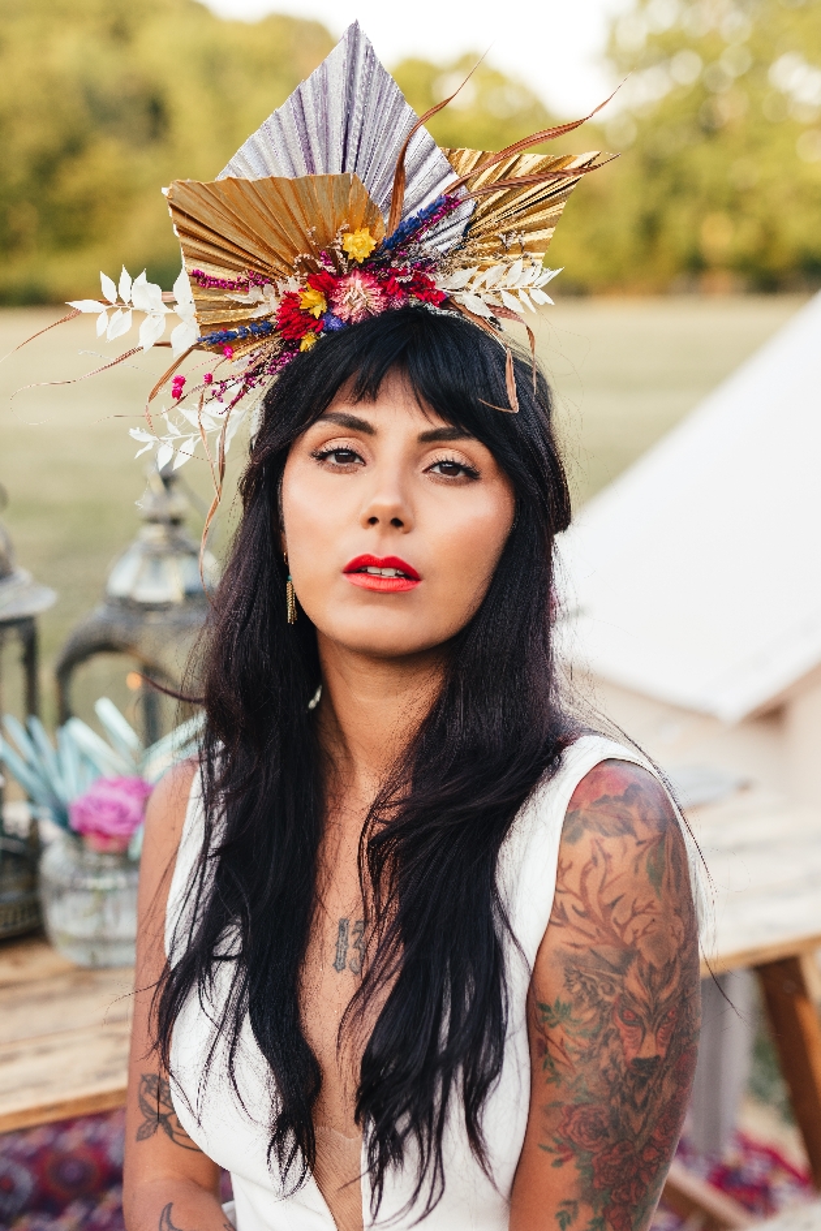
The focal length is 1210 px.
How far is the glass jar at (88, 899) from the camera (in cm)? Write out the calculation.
Opposite edges: (82, 839), (82, 966)
Physical size ≈ 22.6 cm
Apparent size = 966 − 839 = 127 px
Depth = focal length × physical size ÷ apparent size = 1210 × 22.6 ÷ 127 = 215.3 cm
